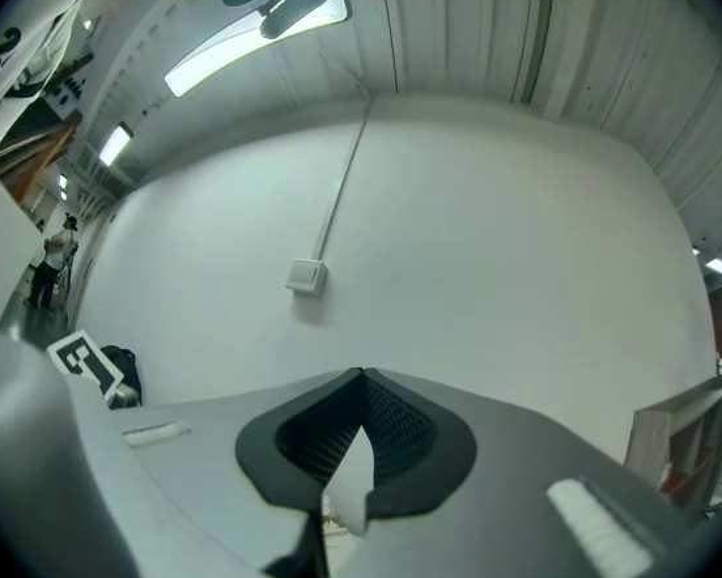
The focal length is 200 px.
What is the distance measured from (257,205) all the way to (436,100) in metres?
1.071

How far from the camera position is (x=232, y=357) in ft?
1.674

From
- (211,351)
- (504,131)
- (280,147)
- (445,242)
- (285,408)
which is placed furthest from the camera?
(280,147)

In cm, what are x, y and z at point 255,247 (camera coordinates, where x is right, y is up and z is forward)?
(-35.9, 13.6, 62.1)

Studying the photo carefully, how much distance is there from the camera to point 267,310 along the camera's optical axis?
53.4 centimetres

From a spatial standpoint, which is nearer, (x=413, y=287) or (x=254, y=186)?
(x=413, y=287)

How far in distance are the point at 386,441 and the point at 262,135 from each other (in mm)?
1472

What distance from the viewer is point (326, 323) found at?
0.487 metres

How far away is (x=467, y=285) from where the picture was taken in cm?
44.4

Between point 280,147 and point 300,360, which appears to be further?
point 280,147

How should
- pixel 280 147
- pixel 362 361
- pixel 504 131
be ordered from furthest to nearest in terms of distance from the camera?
pixel 280 147 > pixel 504 131 > pixel 362 361

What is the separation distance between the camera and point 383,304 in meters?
0.473

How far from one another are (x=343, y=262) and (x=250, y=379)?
0.411 m

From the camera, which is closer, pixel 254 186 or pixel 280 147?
pixel 254 186

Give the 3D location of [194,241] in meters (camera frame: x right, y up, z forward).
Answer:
(-0.756, 0.202, 0.729)

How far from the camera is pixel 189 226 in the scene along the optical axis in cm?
78.4

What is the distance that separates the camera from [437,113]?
70.5 centimetres

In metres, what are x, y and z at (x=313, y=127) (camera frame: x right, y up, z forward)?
(-0.260, 0.847, 0.841)

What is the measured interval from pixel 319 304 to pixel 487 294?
41.8 cm

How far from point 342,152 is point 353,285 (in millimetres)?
591

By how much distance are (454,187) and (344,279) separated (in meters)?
0.451

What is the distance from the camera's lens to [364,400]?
10.1cm

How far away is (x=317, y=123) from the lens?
2.792 ft
